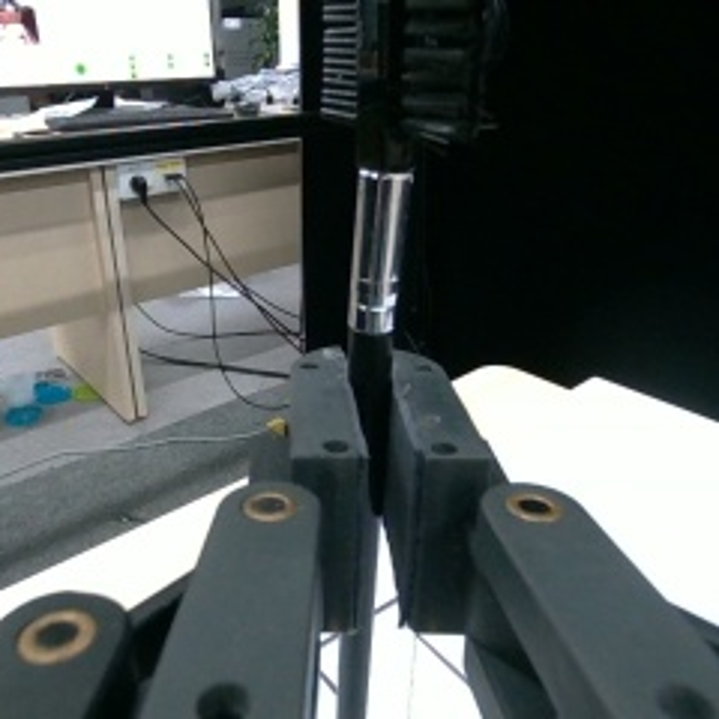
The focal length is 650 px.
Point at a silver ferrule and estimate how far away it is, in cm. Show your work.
Pixel: (381, 187)
Endpoints: (372, 334), (385, 176)
Size in the image = sqrt((385 - 372)^2 + (334 - 176)^2) = 159 px
True size: about 2.2 cm
Depth = focal length * true size / size in the image = 650 * 2.2 / 159 = 9.0 cm
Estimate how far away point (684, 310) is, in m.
0.913
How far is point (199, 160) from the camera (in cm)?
150.5
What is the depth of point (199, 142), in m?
1.024
